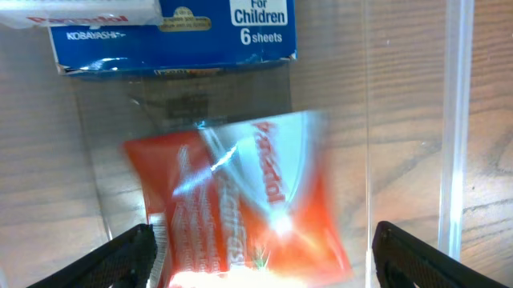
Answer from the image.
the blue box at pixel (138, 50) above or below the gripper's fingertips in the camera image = Above
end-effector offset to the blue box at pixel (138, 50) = Left: 5 cm, up: 6 cm, forward: 4 cm
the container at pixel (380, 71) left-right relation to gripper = Right
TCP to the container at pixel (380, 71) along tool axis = 10 cm
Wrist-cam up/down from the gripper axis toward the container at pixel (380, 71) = Up
